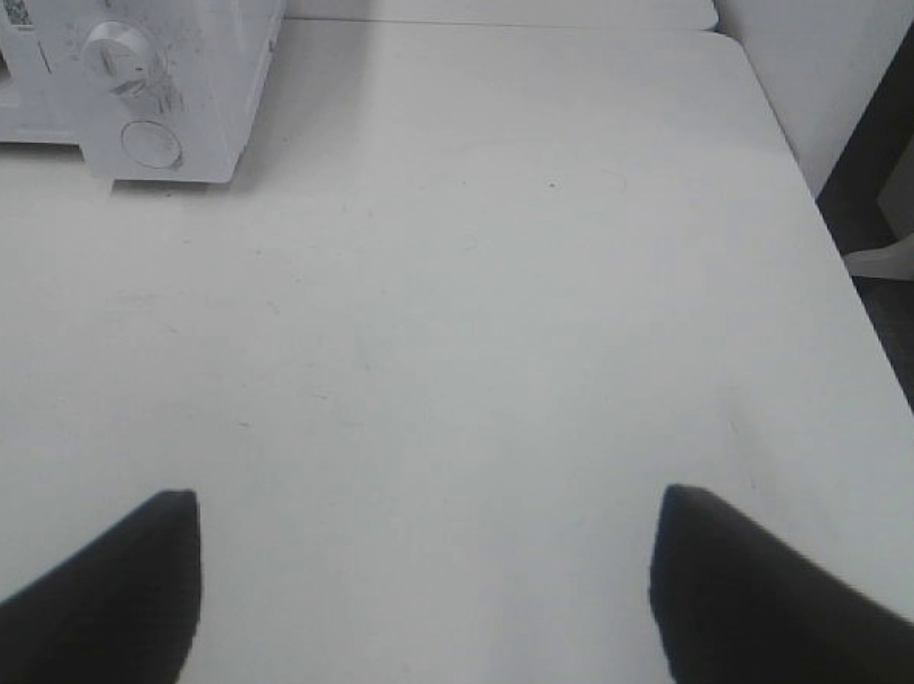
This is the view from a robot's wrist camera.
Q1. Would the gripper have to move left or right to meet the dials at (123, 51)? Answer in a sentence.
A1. With the gripper as reference, the dials at (123, 51) sits to the left.

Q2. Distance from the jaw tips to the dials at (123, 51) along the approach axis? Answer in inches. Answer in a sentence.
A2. Moving straight along its axis, the tool tip reaches the level of the dials at (123, 51) after 14.0 in.

